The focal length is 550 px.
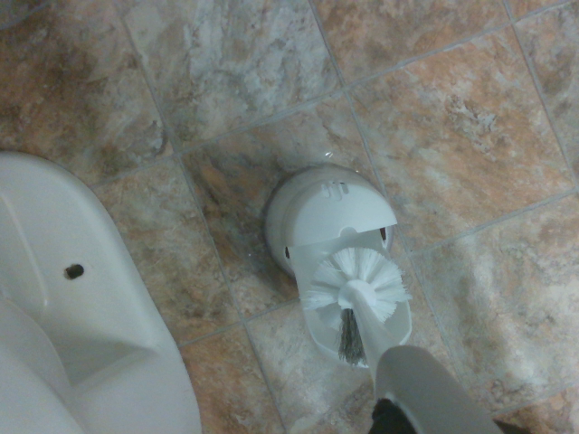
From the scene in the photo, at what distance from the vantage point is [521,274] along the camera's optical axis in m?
0.608

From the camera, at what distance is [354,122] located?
60.7 centimetres

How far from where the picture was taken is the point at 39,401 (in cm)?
27.3

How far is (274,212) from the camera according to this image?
1.910 feet

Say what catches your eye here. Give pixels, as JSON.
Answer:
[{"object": "toilet brush", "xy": [355, 287]}]

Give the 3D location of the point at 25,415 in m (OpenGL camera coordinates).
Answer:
(-0.124, -0.096, -0.259)

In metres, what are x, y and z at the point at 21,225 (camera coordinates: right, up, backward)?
(-0.284, -0.015, -0.584)

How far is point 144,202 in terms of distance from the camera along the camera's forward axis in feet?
1.985

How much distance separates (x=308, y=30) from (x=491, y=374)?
429 millimetres

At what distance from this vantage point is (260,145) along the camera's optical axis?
0.607m

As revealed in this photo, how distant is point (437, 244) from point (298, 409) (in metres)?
0.238

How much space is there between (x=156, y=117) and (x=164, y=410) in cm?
30.6

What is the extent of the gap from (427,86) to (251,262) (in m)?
0.275

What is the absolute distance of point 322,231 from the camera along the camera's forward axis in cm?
42.5

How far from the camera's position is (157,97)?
1.987 ft
